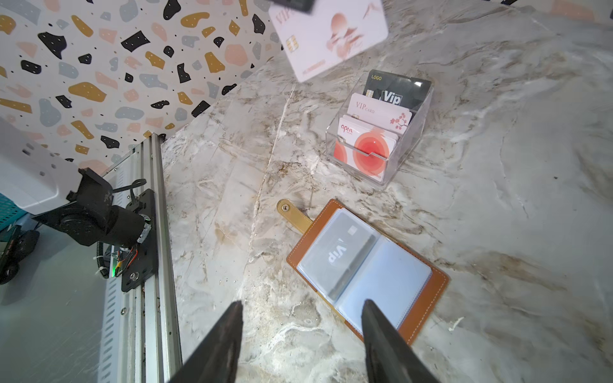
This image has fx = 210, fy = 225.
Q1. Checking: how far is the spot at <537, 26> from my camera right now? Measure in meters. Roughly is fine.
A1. 0.32 meters

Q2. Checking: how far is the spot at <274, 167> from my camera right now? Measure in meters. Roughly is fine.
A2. 0.38 meters

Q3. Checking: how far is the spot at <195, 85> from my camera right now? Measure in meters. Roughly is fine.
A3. 0.59 meters

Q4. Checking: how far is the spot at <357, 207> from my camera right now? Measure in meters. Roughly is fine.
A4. 0.29 meters

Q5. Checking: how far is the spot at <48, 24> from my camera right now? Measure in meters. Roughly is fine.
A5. 0.42 meters

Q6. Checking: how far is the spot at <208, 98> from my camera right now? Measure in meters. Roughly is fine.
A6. 0.62 meters

